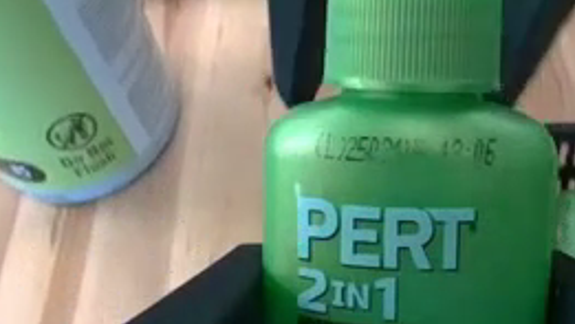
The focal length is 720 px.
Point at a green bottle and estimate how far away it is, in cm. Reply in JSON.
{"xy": [408, 166], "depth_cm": 8.6}
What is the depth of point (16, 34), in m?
0.28
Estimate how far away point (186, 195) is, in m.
0.38
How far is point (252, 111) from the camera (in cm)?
40.2
